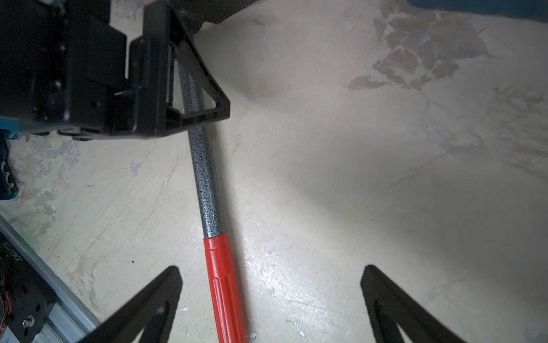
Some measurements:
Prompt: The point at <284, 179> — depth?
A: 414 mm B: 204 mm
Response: B: 204 mm

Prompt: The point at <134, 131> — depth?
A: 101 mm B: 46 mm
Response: A: 101 mm

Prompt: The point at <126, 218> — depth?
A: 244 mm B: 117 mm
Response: A: 244 mm

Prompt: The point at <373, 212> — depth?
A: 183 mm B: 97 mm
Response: A: 183 mm

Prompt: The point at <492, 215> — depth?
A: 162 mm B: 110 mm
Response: A: 162 mm

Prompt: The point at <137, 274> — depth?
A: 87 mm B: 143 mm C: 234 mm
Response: C: 234 mm

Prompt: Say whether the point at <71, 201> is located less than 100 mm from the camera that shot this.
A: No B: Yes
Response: A: No

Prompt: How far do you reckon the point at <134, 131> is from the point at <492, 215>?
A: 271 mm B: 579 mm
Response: A: 271 mm

